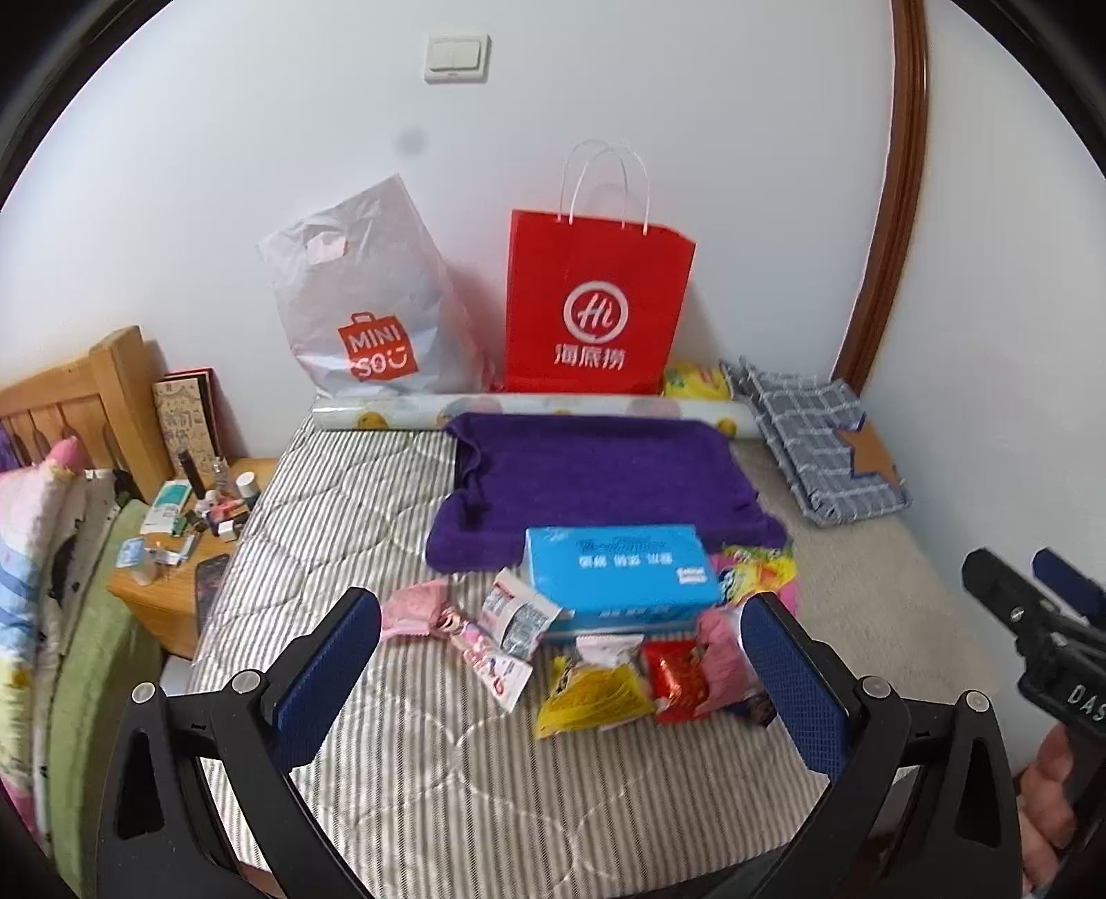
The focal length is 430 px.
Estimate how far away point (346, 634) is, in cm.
8.5
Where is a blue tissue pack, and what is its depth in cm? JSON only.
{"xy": [635, 579], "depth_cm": 32.2}
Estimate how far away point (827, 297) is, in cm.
65.8
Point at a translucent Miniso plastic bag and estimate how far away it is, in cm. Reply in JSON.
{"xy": [374, 317], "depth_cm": 44.7}
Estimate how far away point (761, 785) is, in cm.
23.6
